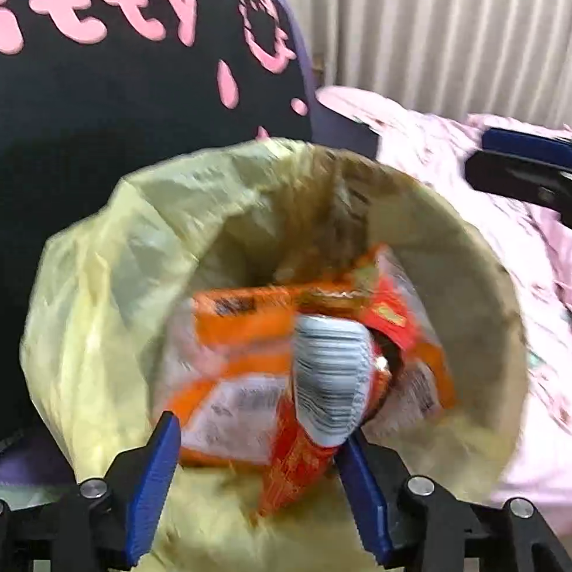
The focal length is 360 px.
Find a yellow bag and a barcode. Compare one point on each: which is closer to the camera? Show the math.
Yellow bag: at (213, 219), depth ≈ 18.4 cm
Barcode: at (333, 369), depth ≈ 8.6 cm
Depths: 8.6 < 18.4
Closer: barcode
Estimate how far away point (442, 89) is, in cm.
133.1
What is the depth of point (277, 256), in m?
0.228
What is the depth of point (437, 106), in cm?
142.5
